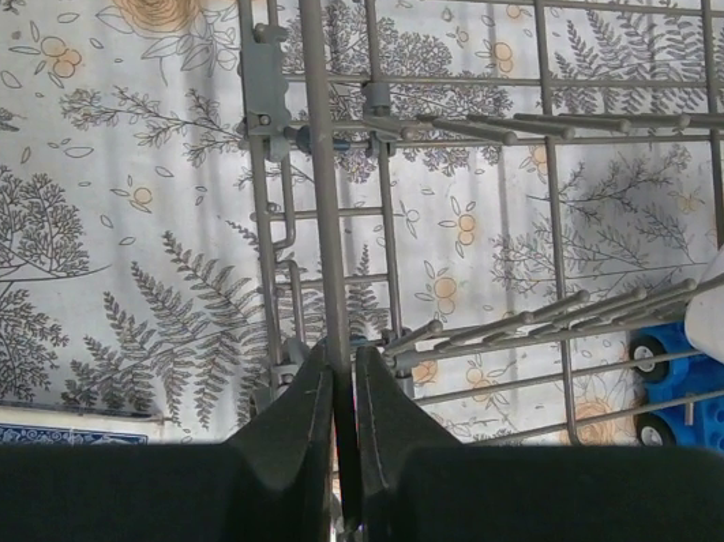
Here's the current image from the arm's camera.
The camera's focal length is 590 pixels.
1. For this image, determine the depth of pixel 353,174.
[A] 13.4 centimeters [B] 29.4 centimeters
[B]
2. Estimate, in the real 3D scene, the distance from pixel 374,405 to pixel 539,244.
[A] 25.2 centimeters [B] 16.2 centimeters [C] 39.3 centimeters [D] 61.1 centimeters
[A]
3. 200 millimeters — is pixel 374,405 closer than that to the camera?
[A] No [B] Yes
[B]
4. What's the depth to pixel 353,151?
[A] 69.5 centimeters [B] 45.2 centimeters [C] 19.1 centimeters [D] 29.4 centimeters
[D]
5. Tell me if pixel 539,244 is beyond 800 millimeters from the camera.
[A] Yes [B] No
[B]
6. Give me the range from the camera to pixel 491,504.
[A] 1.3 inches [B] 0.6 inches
[A]
